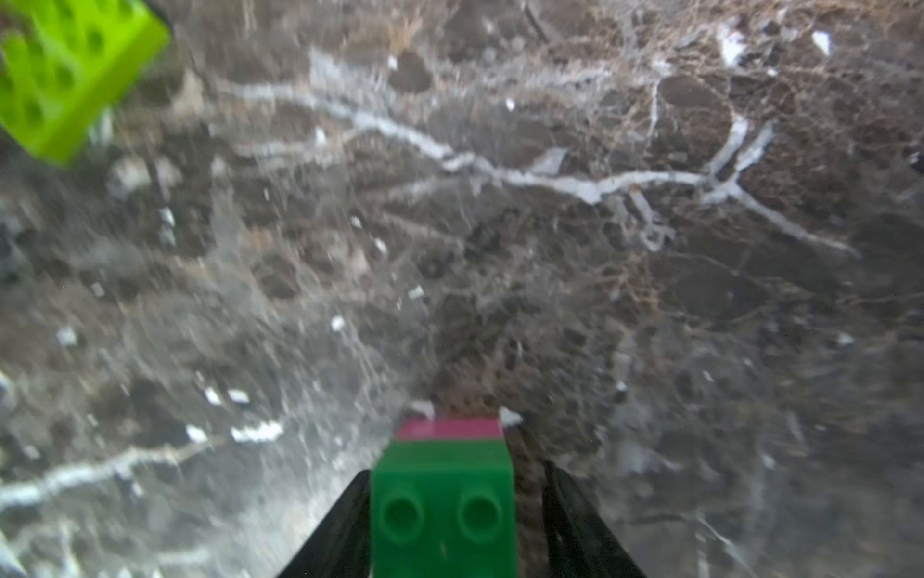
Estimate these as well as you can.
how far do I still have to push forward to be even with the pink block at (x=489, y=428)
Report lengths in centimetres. 1.1 cm.
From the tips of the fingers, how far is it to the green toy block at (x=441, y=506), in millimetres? 29 mm.
